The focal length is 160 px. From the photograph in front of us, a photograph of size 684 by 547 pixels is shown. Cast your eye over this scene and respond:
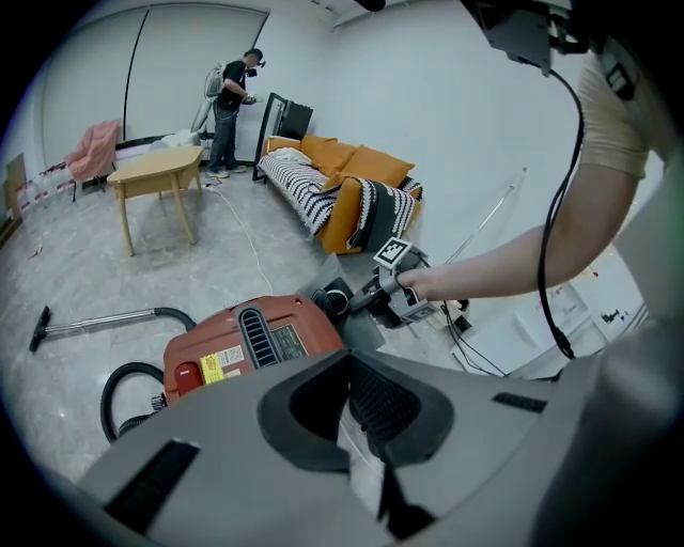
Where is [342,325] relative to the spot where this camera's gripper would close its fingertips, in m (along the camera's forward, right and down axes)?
(0.255, -0.017, 0.068)

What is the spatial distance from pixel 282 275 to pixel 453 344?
115.3 centimetres

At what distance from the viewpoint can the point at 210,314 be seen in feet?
1.81

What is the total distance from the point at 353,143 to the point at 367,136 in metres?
0.20

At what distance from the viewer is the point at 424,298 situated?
268mm

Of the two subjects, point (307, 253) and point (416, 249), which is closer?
point (416, 249)

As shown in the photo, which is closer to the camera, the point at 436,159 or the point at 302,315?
the point at 302,315

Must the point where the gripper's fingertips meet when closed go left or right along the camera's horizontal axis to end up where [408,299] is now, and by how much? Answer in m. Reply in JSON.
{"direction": "right", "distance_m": 0.100}

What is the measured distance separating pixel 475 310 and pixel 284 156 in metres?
2.08

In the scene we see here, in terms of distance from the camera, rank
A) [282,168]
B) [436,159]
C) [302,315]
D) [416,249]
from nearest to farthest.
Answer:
[302,315], [416,249], [436,159], [282,168]

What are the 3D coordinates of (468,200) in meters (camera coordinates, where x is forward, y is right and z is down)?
(0.840, 0.775, -0.461)

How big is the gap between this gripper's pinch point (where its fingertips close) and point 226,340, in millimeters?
179

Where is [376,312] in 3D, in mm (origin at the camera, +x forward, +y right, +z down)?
(336, 64, 84)

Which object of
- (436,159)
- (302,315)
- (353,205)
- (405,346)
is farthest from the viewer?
(436,159)

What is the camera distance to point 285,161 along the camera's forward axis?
1.30 meters

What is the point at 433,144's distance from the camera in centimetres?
89.3

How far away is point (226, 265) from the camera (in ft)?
2.47

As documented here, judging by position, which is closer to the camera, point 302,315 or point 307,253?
point 302,315

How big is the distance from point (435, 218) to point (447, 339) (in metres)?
0.83

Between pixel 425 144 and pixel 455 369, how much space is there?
1516mm

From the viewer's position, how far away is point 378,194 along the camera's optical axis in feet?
2.31

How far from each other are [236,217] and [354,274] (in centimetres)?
99.5

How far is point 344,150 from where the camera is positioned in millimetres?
1195

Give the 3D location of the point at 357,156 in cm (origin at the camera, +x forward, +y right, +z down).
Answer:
(111.1, 8.7, -91.0)

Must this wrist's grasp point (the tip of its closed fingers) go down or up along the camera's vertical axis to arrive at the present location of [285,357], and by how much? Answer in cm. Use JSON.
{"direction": "down", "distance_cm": 5.8}

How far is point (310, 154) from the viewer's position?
57.79 inches

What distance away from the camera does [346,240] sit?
837 mm
